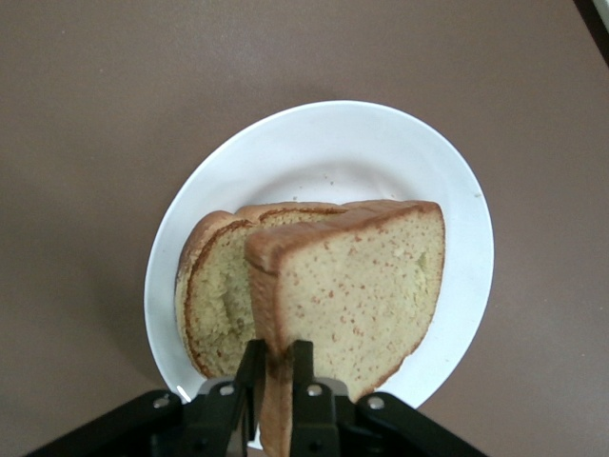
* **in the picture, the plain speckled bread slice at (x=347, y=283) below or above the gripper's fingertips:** above
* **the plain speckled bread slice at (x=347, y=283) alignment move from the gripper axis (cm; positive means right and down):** (+3.1, -3.3)
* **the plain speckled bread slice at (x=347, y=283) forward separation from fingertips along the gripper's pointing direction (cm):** 1.7
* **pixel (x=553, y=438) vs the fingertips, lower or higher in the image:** lower
